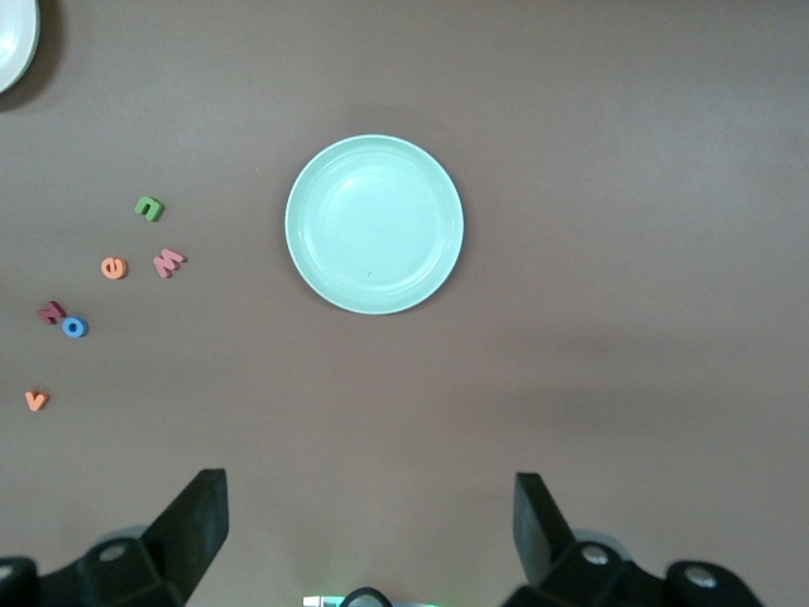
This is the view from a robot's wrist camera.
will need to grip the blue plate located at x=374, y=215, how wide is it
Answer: Around 8 in
